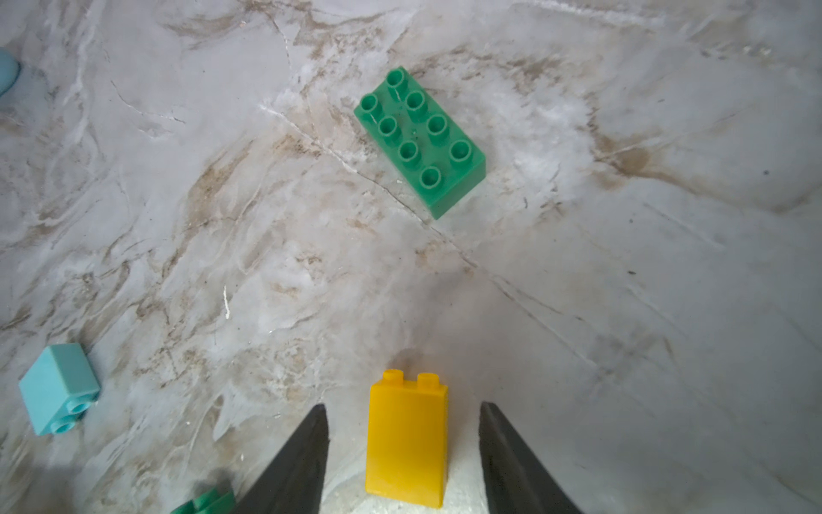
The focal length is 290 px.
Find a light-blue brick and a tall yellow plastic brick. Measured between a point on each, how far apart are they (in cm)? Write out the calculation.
Light-blue brick: pixel (69, 391), depth ≈ 17.0 cm
Tall yellow plastic brick: pixel (406, 461), depth ≈ 11.4 cm
Offset across the image ≈ 19.9 cm
Depth offset = 17.0 - 11.4 = 5.6 cm
Total distance = √(offset across the image² + depth offset²) = √(19.9² + 5.6²) = 20.7 cm
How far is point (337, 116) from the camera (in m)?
0.169
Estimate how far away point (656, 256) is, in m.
0.116
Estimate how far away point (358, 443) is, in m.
0.136
